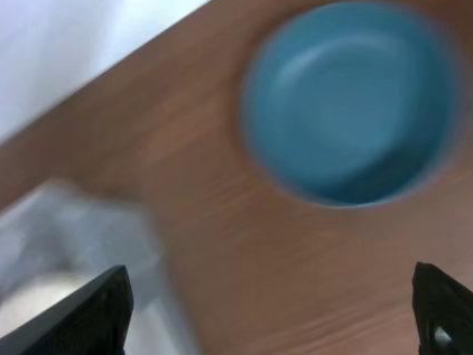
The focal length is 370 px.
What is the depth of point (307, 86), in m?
0.405
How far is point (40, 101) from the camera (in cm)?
48.3
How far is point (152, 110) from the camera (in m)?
0.462
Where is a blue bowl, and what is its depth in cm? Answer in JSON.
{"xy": [352, 102], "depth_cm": 39.3}
